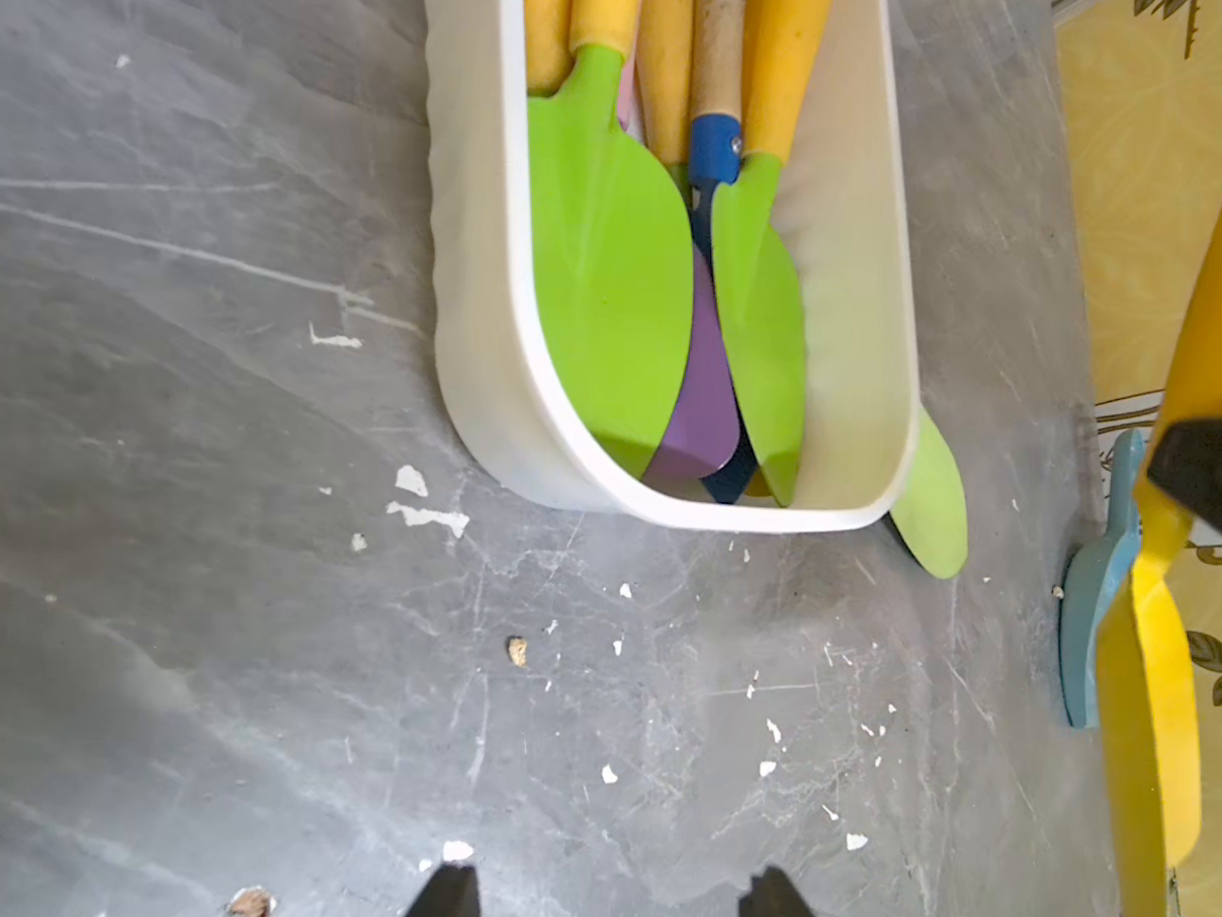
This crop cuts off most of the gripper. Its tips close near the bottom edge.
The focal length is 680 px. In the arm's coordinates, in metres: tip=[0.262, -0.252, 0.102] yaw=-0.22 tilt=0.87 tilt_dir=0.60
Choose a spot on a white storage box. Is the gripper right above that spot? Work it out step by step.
White storage box: pixel (839, 207)
Where the gripper would land: (354, 780)
Error right in the picture ≈ 0.159 m
Error up in the picture ≈ 0.179 m
Picture right, in the arm's axes = (cos(yaw), sin(yaw)) = (cos(-0.22), sin(-0.22)) = (0.976, -0.218)
Picture up, in the arm's axes = (-sin(yaw), cos(yaw)) = (0.218, 0.976)
Move = error right · picture right + error up · picture up = 0.159 · (0.976, -0.218) + 0.179 · (0.218, 0.976) = (0.194, 0.140) m
New position = tip + move = (0.262, -0.252) + (0.194, 0.140) = (0.456, -0.112) m
Distance to move = √(0.194² + 0.140²) = 0.239 m
Lined up (within 0.02 m)? 0.239 ≥ 0.02, so no
